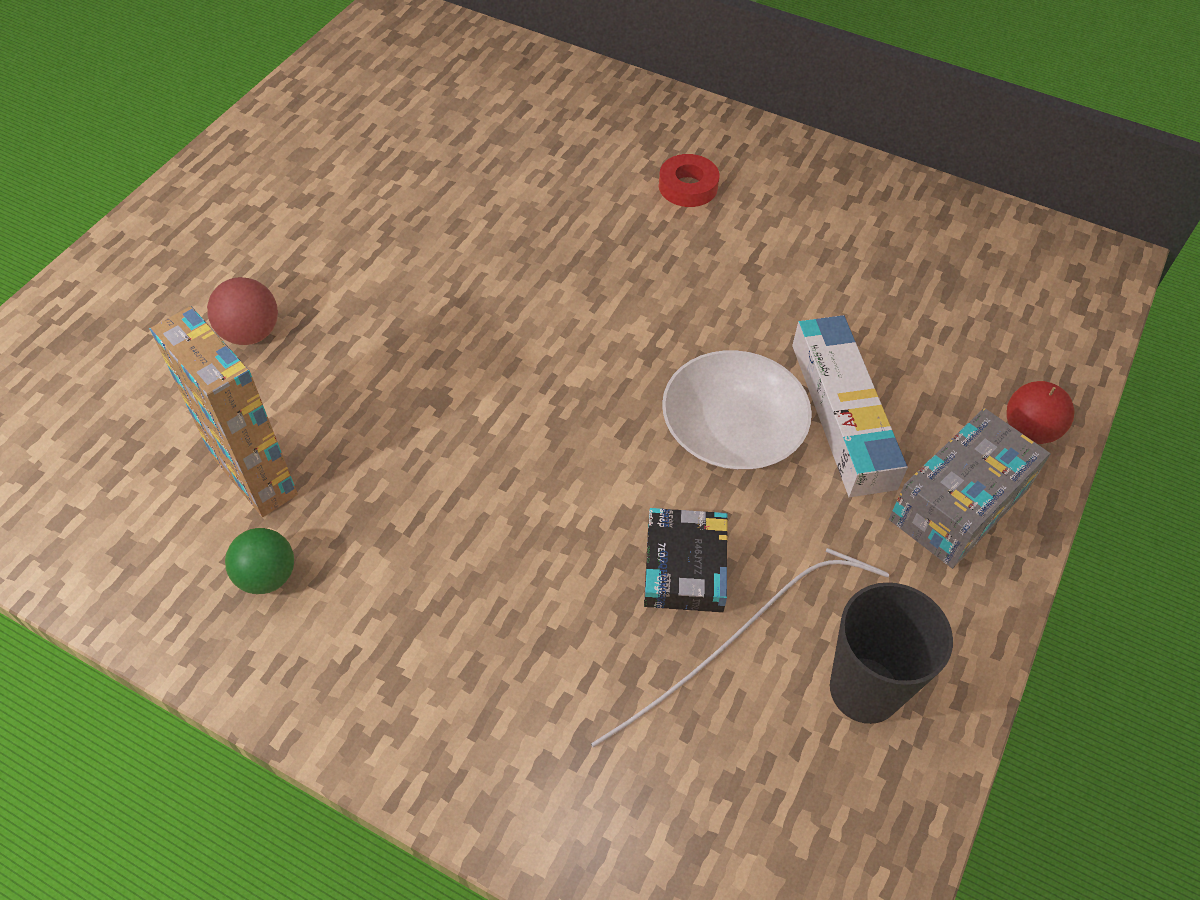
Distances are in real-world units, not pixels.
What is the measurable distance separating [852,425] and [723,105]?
52.3 cm

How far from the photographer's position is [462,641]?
3.043 feet

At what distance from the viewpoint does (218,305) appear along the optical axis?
106.1 cm

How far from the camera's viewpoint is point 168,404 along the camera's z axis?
1066 mm

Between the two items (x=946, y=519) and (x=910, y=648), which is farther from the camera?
(x=946, y=519)

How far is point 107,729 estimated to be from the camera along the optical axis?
1553mm

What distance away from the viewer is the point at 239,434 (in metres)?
0.899

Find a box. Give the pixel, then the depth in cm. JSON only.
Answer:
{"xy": [686, 560], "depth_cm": 94.3}

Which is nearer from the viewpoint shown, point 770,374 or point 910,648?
point 910,648

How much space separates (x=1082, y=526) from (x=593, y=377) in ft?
3.479

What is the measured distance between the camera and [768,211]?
1235 millimetres

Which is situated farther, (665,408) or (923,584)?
(665,408)

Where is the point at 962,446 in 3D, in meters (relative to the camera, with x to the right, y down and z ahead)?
(0.324, -0.003, 0.977)

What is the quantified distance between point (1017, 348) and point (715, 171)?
385 millimetres

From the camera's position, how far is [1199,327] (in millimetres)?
2025

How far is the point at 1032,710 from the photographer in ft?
5.223

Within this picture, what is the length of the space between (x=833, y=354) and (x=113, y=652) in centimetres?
70.4

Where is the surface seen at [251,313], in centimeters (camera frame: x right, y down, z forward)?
(-33.9, -13.3, 106.4)
